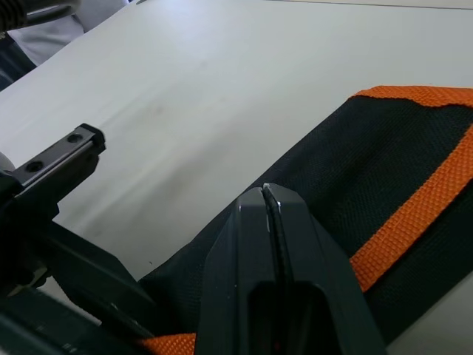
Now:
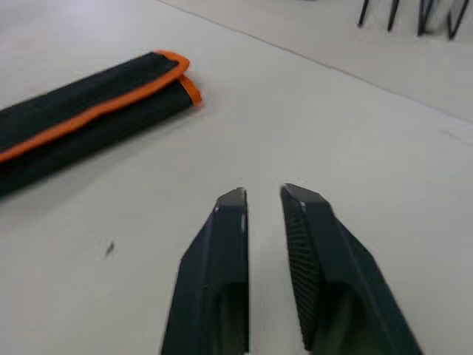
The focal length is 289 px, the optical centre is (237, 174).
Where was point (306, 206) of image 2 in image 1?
on the gripper
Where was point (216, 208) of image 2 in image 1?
on the gripper
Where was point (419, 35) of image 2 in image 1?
out of view
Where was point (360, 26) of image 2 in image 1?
out of view
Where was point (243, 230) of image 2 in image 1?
on the gripper
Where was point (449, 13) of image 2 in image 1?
out of view
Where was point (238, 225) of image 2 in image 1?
on the gripper
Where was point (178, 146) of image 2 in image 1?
out of view
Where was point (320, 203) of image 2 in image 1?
on the gripper
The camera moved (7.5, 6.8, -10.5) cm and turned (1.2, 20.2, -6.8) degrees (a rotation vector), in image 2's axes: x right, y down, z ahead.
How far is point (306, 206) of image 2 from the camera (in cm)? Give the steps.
In image 1: it moves with the camera, so can't triangulate
Estimated depth ~ 7.4 cm
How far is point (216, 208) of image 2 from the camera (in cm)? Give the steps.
In image 1: it moves with the camera, so can't triangulate
Estimated depth ~ 7.6 cm
